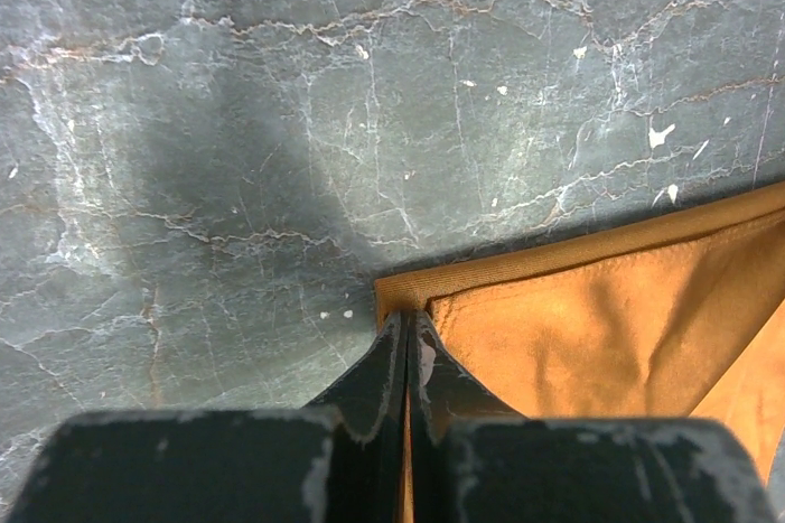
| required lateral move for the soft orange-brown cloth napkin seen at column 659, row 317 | right |
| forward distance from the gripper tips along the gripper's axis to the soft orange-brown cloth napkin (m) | 0.028 |
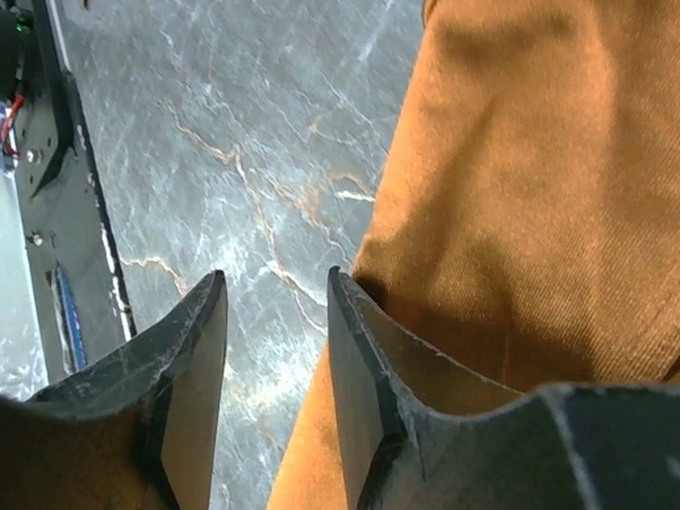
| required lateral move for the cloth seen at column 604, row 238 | right |
